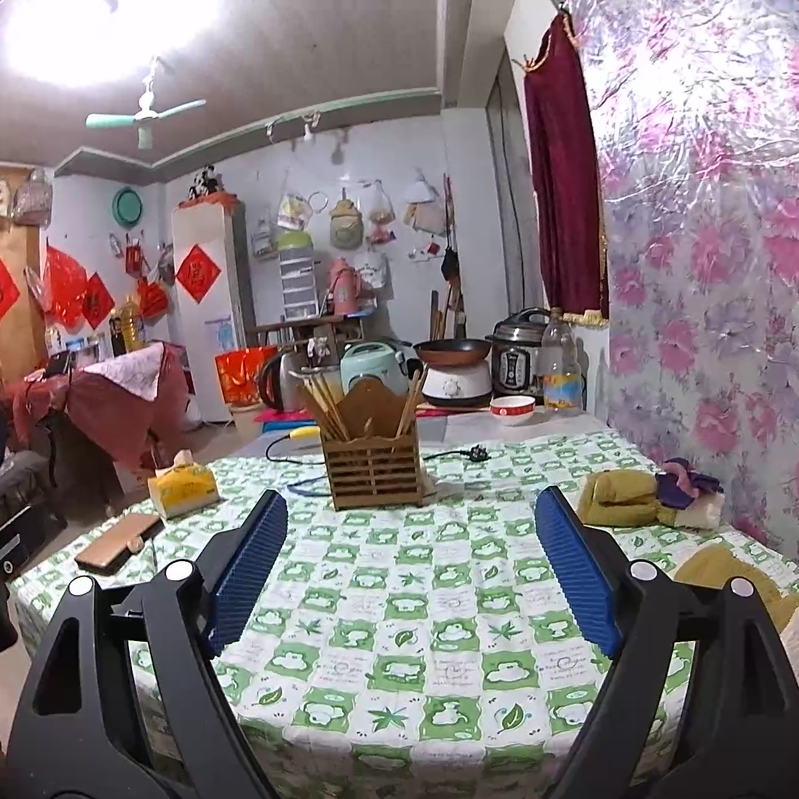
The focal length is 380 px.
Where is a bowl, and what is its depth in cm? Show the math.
Location: (511, 412)
Edge pixels: (490, 410), (534, 410)
Apparent size = 534 - 490 = 44 px
Physical size ≈ 11.6 cm
Depth = focal length · physical size / apparent size = 380 · 11.6 / 44 = 100.2 cm
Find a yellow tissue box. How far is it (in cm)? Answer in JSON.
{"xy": [181, 489], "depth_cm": 55.9}
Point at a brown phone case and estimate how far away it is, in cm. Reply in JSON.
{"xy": [105, 556], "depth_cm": 36.8}
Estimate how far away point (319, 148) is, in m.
2.43
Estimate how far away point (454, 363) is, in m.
1.13
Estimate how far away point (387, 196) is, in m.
2.50
